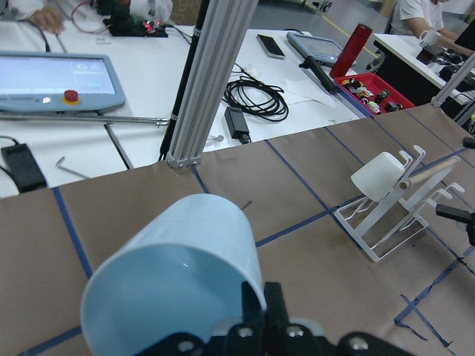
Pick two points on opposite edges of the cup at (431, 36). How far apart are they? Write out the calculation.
Physical size ≈ 11.2 cm
Opposite edges: (420, 39), (439, 35)
Size in pixels = √((439 - 420)² + (39 - 35)²) = 19 px
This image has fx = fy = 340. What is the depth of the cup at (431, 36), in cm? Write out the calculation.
Distance from the camera = focal length · physical size / size in pixels = 340 · 11.2 / 19 = 200.4 cm
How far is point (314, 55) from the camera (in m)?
1.45
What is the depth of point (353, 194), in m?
0.82
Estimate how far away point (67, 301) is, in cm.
45.3
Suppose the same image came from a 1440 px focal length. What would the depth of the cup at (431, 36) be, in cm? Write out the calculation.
Distance from the camera = focal length · physical size / size in pixels = 1440 · 11.2 / 19 = 848.8 cm
